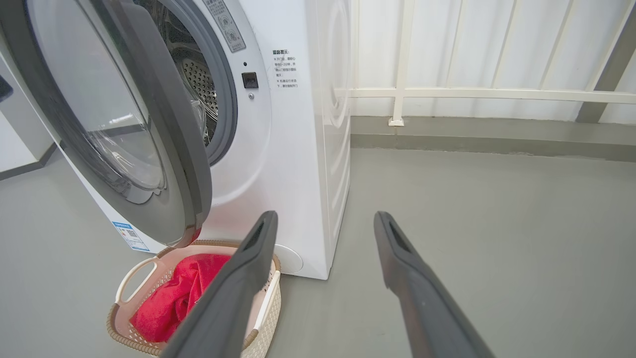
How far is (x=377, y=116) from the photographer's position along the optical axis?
1.18 meters

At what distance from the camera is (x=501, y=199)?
2.484 ft

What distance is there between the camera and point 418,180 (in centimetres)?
88.5

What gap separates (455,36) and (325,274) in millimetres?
1026

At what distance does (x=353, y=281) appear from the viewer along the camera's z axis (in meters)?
0.56

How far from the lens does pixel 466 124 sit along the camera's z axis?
111.3 cm

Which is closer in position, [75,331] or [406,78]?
[75,331]

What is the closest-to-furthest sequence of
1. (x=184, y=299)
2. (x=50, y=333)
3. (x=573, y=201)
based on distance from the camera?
1. (x=184, y=299)
2. (x=50, y=333)
3. (x=573, y=201)

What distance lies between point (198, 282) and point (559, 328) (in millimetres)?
675

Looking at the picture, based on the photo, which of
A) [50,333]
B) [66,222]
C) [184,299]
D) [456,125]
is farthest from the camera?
[456,125]

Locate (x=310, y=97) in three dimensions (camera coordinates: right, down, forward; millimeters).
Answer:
(-4, -106, 322)

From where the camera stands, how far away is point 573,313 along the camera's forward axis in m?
0.45

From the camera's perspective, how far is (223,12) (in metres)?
0.30

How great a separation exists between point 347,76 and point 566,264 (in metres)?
0.68

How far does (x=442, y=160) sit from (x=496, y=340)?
2.263 ft

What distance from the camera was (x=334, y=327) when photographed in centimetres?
47.5

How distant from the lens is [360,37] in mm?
1033

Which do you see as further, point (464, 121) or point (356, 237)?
point (464, 121)

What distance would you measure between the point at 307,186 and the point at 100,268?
0.68m

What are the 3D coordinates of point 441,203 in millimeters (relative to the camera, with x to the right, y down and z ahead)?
(408, 82, 771)

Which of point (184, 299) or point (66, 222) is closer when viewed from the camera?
point (184, 299)

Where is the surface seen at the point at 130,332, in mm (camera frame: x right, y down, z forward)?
(-324, 273, 417)

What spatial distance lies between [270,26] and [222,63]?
9.7 cm
